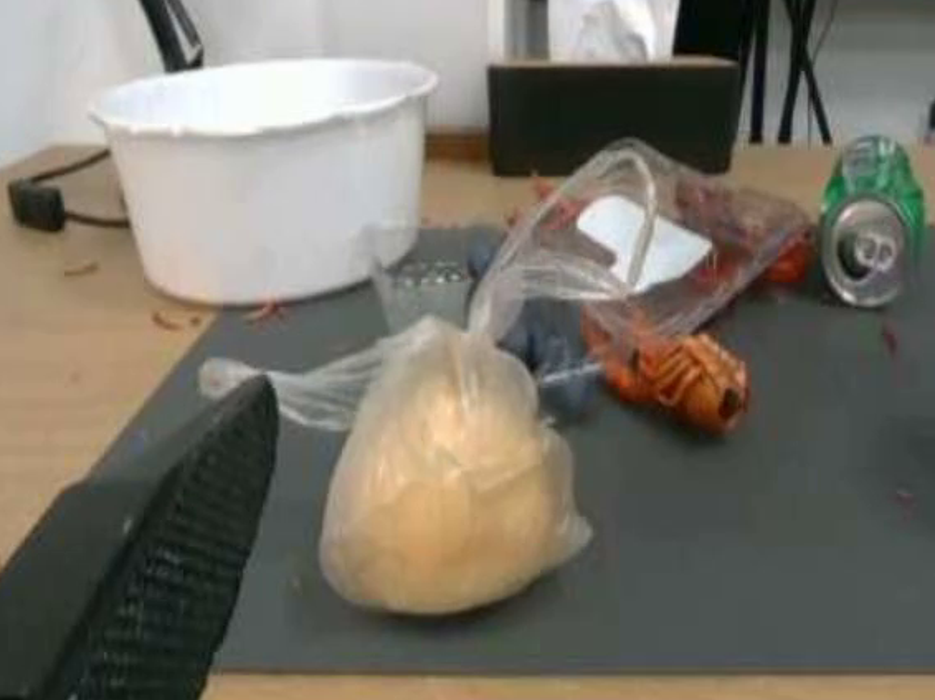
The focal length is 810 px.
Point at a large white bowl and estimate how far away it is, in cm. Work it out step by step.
Location: (256, 169)
Edges: (124, 197), (422, 164)
Span in the image = √((422 - 124)² + (197 - 164)²) = 300 px
True span ≈ 18.6 cm
Depth = focal length × true span / span in the image = 810 × 18.6 / 300 = 50.2 cm
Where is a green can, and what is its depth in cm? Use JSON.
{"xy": [873, 202], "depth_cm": 48.4}
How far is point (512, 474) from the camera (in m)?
0.27
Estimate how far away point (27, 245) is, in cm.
61.8
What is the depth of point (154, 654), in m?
0.09
